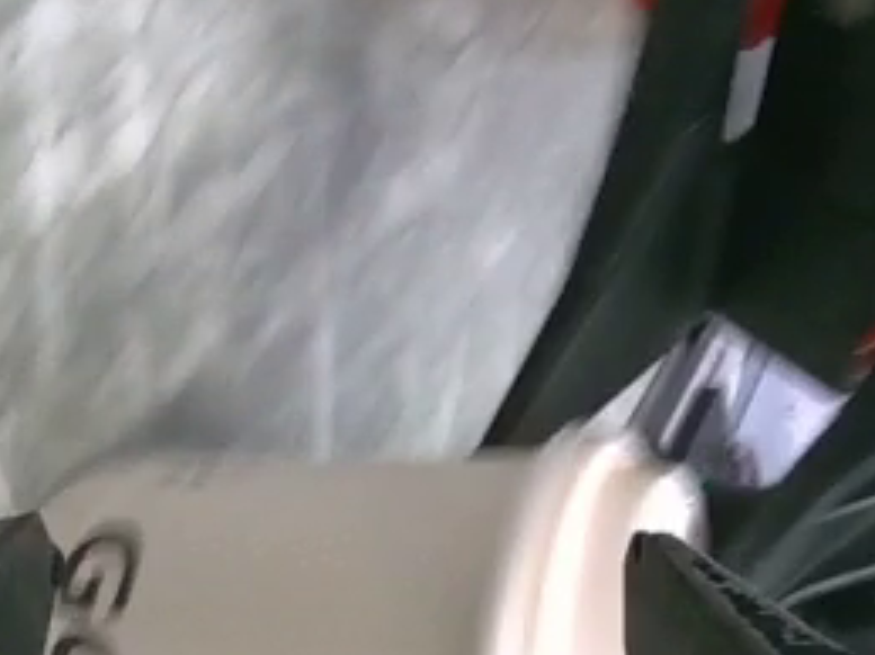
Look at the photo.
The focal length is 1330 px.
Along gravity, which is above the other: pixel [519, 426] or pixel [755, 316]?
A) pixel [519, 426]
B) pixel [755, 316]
B
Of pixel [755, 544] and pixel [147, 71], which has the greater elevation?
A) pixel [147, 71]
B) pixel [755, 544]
B
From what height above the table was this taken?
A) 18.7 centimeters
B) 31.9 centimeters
A
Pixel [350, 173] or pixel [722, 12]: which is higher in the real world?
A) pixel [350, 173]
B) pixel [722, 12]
B
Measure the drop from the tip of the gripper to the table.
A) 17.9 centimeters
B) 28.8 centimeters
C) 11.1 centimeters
C
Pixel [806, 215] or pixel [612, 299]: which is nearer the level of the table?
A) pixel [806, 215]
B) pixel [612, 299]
B
